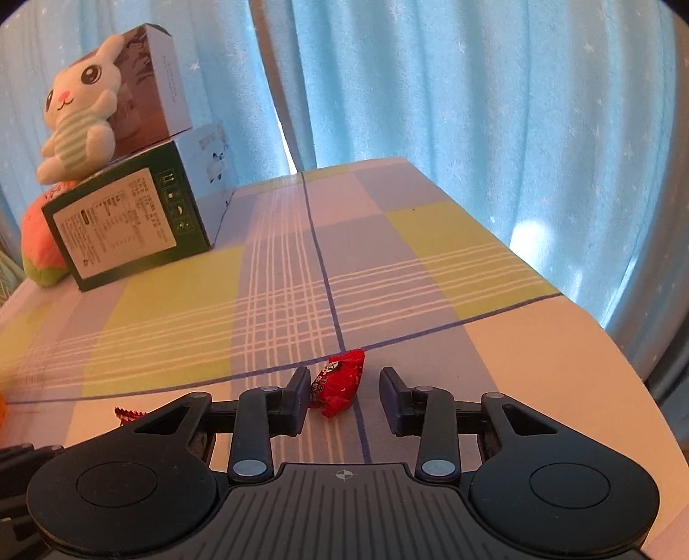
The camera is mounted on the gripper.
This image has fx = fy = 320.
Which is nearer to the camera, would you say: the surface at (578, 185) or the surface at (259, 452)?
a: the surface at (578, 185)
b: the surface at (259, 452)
b
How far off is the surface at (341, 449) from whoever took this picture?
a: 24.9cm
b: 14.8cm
b
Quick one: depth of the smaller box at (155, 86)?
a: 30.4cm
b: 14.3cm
a
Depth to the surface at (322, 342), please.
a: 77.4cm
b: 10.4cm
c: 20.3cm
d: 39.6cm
c
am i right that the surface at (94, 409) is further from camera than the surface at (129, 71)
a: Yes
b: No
b
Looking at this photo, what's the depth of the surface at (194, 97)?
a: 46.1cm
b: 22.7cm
a
